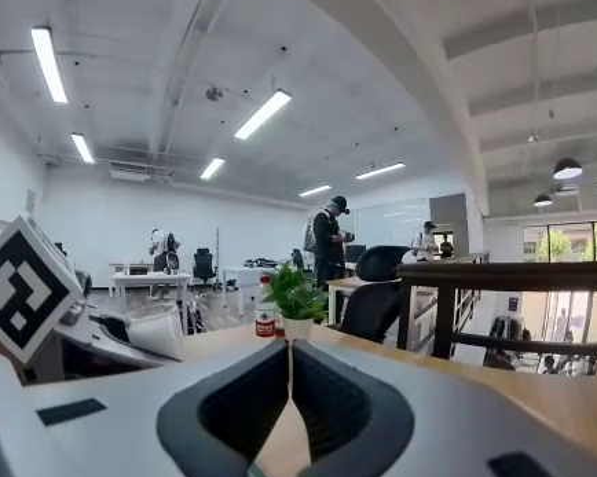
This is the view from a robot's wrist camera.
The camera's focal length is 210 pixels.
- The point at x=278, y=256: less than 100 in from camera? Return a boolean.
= false
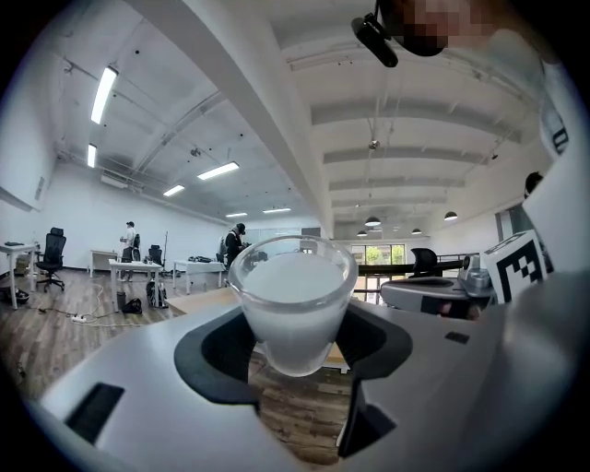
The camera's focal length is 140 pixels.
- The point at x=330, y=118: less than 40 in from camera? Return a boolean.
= false
